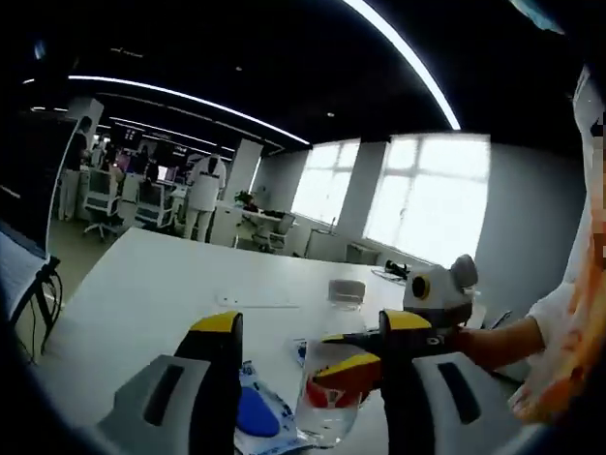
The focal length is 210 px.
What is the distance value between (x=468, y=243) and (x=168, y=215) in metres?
3.905

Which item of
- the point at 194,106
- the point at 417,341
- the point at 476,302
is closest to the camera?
the point at 417,341

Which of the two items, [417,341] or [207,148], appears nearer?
[417,341]

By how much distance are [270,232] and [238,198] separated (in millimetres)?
973

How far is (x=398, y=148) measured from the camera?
9.414ft

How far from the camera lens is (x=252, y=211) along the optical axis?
3.712m

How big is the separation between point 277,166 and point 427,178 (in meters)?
4.799

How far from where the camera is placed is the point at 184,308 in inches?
17.81

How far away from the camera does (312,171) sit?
4774 millimetres

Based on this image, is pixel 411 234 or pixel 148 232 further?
pixel 411 234

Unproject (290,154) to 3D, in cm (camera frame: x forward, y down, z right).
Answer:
(576.6, -215.7, -36.9)

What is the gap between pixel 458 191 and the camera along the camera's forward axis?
196.7cm

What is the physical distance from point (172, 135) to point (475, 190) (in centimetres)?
693.1

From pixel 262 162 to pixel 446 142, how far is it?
567.0 cm

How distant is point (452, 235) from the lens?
1976mm

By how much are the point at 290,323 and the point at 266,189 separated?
6043 mm

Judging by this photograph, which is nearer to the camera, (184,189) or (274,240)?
(184,189)

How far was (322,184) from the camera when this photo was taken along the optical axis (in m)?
4.356

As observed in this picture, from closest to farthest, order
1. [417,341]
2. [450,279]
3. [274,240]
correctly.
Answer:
[417,341] < [450,279] < [274,240]

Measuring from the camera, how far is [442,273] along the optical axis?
16.2cm

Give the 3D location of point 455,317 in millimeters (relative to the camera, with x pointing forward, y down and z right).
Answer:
(140, 87, 144)

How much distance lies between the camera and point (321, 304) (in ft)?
2.524

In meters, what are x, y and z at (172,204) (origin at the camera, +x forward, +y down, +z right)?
(2.655, -0.335, -1.999)
